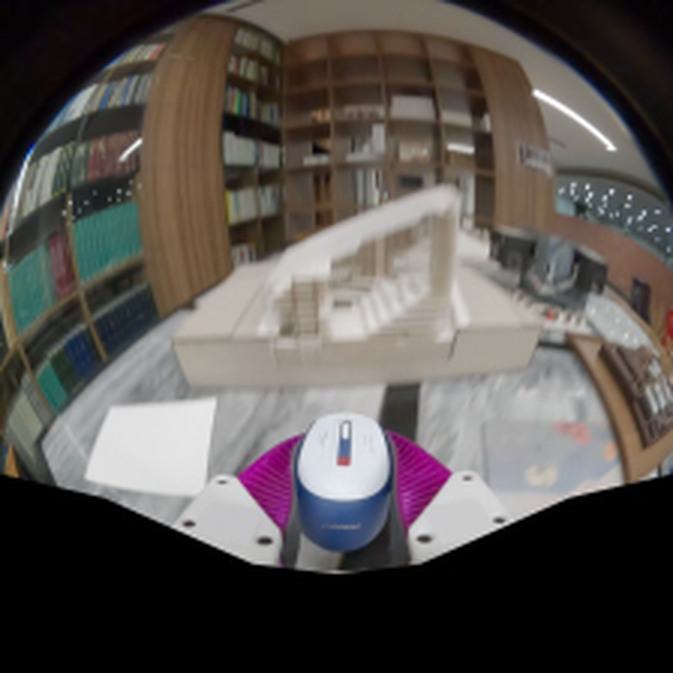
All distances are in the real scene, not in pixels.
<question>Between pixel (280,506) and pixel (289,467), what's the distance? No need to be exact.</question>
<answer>3 cm</answer>
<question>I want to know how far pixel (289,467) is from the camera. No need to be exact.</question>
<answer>11 cm</answer>
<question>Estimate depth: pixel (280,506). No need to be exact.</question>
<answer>8 cm</answer>
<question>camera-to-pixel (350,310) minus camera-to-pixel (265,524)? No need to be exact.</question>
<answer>31 cm</answer>
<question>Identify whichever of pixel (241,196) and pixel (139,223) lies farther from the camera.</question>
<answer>pixel (241,196)</answer>
